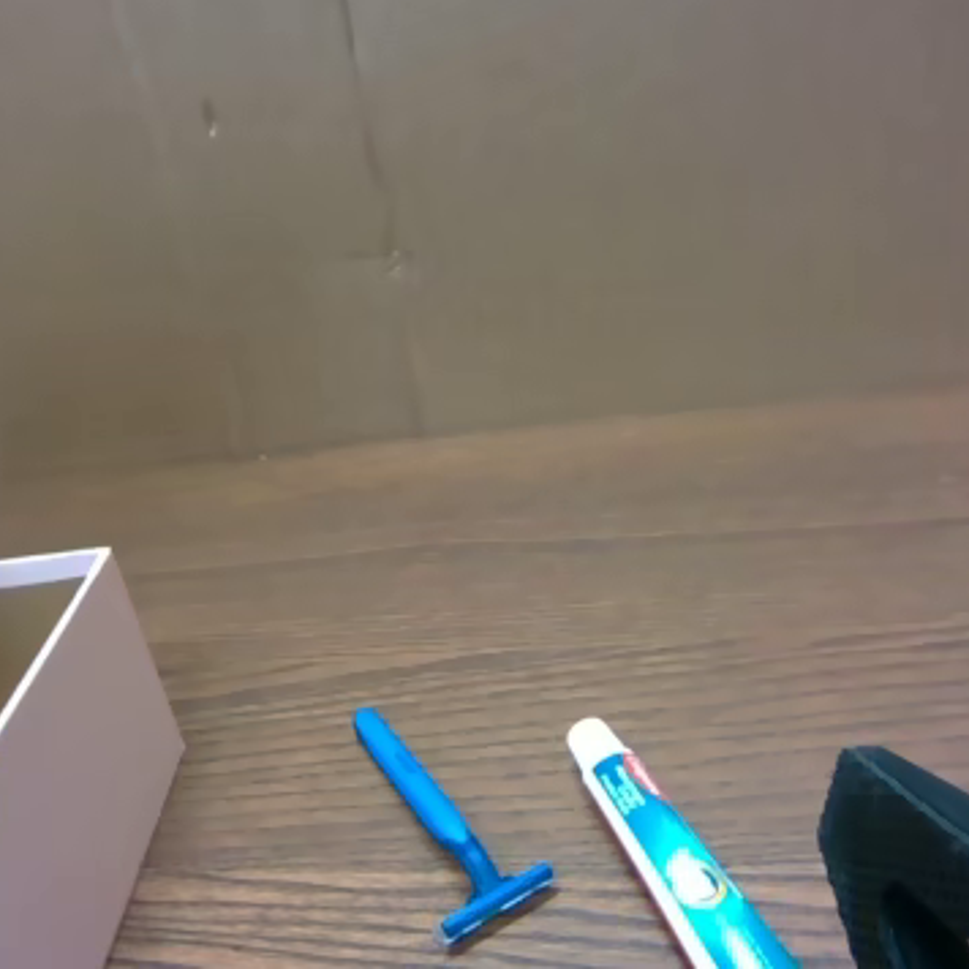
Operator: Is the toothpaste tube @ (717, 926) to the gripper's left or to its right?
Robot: right
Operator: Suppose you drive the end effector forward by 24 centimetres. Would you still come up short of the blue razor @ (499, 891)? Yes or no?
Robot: no
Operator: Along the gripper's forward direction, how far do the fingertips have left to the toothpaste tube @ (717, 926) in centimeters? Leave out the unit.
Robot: 10.3
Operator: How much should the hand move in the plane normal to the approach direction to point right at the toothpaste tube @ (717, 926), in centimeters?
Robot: right: 9.2; down: 15.0
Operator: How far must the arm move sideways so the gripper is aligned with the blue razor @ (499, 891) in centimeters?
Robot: right: 3.4
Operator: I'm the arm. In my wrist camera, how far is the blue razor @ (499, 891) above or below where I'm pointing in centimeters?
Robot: down: 16.8
